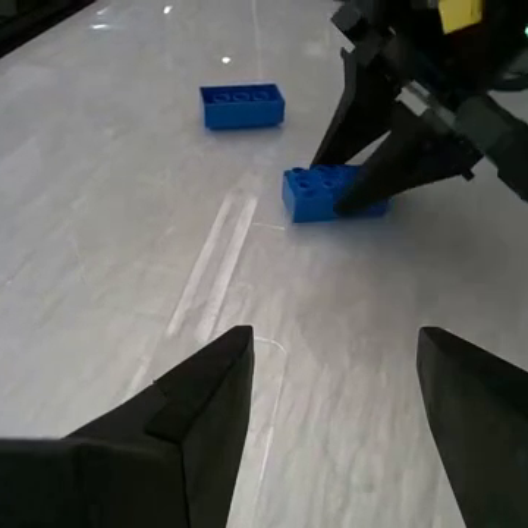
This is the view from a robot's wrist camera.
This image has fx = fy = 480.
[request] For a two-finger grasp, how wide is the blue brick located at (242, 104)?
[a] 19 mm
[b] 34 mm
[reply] b
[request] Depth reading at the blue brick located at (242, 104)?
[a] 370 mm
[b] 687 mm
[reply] a
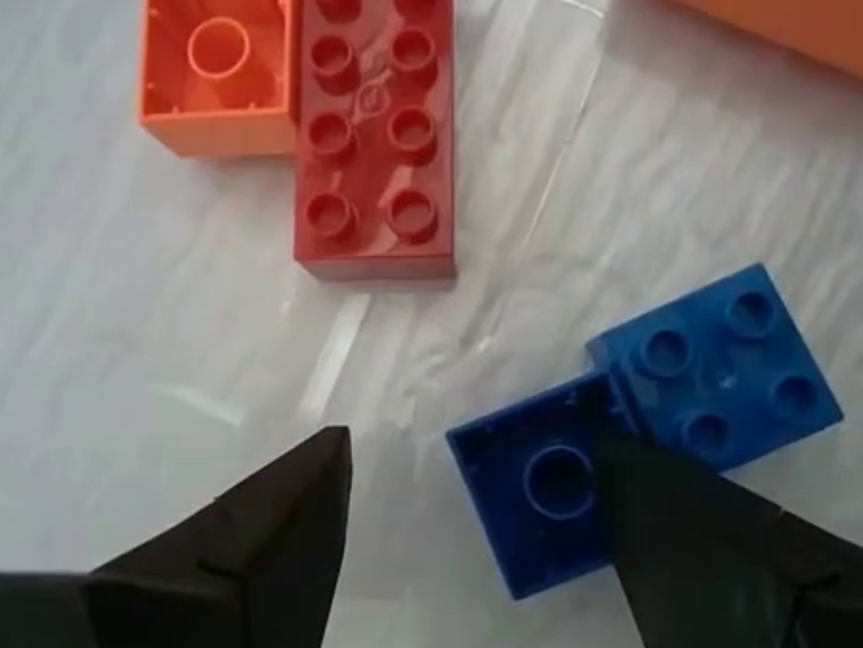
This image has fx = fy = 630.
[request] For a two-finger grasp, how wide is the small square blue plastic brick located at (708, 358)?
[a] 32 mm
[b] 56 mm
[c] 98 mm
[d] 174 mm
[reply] a
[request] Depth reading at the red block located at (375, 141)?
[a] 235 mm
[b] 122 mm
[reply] b
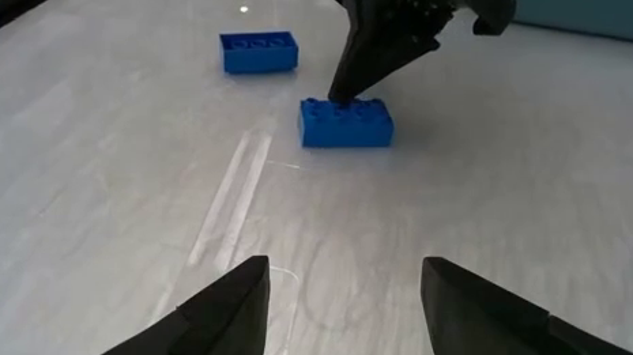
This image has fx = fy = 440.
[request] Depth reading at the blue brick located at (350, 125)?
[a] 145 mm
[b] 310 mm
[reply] b
